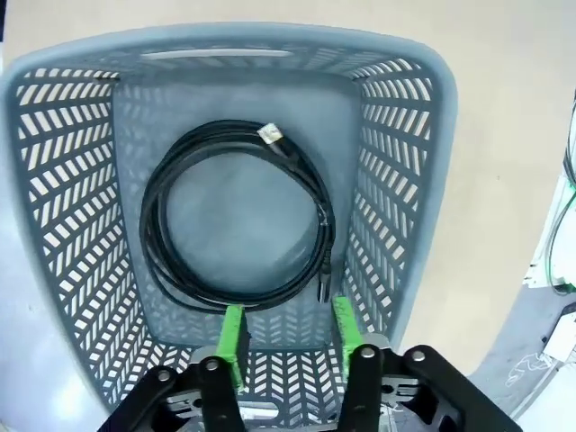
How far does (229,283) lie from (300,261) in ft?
0.24

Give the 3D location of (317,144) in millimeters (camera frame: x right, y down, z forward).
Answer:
(24, -61, 256)

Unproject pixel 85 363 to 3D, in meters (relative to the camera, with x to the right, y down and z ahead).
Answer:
(-0.150, 0.106, 0.192)

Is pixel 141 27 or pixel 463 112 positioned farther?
pixel 463 112

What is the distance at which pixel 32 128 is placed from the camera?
5.43 inches

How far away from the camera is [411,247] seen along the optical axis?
16.1 cm

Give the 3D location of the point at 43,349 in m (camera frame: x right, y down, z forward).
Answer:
(-0.346, 0.184, 0.344)

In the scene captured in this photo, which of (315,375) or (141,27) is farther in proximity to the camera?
(315,375)

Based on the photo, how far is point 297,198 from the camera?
276 millimetres

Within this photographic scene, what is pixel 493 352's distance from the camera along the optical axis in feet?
5.71

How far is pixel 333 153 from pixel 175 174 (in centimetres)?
12.7

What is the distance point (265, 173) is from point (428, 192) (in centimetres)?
14.9

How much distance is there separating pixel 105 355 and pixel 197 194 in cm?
15.9

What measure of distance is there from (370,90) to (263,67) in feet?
0.26

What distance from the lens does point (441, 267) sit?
0.32 meters

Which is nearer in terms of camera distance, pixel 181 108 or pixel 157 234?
pixel 181 108

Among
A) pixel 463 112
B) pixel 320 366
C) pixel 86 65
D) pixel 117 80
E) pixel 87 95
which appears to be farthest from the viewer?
pixel 320 366

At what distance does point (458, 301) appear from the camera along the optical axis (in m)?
0.34

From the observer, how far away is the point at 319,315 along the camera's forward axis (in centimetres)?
32.6

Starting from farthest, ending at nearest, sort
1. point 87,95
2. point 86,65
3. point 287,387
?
point 287,387 → point 87,95 → point 86,65

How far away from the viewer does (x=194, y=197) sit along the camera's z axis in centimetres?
26.9

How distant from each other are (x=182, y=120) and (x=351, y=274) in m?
0.19

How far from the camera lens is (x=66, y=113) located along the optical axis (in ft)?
0.55
